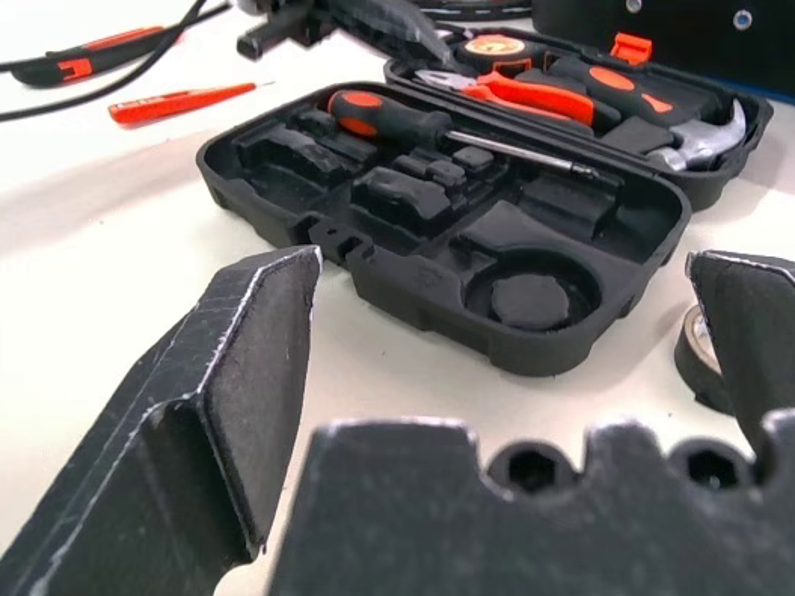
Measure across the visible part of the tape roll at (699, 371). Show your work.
Real span ~ 3.6 cm
Endpoints: (683, 321), (711, 407)
Apparent span = sqrt((711 - 683)**2 + (407 - 321)**2) = 90 px
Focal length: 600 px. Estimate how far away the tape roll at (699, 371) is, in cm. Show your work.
Depth = focal length * real span / apparent span = 600 * 3.6 / 90 = 24.0 cm
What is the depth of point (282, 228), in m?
0.28
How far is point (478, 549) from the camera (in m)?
0.04
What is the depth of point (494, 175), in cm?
33.1
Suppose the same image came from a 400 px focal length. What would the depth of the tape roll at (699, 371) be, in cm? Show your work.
Depth = focal length * real span / apparent span = 400 * 3.6 / 90 = 16.0 cm
